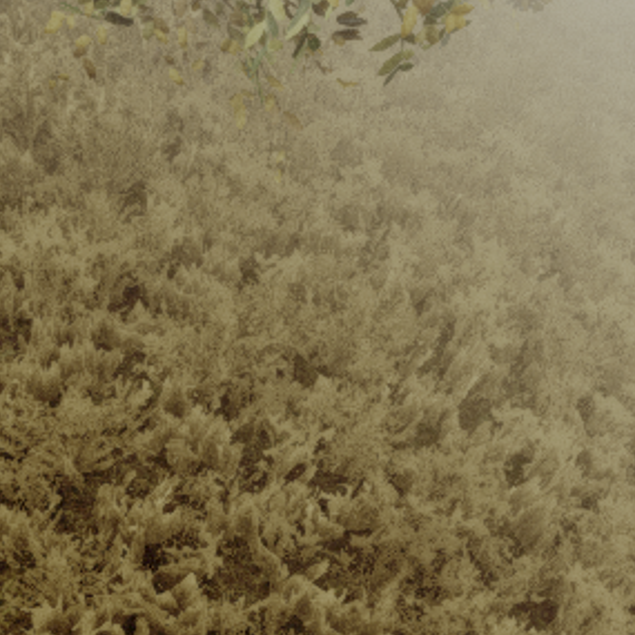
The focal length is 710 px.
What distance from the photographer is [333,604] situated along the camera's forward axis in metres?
3.64

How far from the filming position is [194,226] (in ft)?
18.1

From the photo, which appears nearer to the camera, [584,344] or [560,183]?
[584,344]

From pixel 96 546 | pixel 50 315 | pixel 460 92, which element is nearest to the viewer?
pixel 96 546

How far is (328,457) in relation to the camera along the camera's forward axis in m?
4.63

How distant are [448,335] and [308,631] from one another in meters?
3.18

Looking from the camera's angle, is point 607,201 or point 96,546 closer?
point 96,546

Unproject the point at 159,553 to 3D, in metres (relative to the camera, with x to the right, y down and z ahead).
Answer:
(-0.87, 1.33, 3.82)

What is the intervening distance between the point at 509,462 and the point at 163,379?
2.60m

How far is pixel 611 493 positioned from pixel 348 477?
6.38 feet

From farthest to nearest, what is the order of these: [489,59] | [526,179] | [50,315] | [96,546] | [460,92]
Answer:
[489,59]
[460,92]
[526,179]
[50,315]
[96,546]

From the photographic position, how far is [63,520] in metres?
3.85

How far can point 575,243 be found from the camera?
7.40 metres

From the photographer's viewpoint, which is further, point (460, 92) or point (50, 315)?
point (460, 92)

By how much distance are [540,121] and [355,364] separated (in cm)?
581

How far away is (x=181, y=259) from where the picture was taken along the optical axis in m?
5.84

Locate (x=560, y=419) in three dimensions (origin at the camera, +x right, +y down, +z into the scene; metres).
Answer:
(1.80, 0.79, 5.16)

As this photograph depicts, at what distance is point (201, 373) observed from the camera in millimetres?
4692

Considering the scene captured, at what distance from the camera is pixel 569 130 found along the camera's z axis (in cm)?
930

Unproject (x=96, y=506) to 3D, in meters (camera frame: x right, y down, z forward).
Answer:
(-1.23, 1.08, 3.91)

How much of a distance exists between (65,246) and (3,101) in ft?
5.58

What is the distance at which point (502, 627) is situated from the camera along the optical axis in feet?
12.2

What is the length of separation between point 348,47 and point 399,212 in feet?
12.8
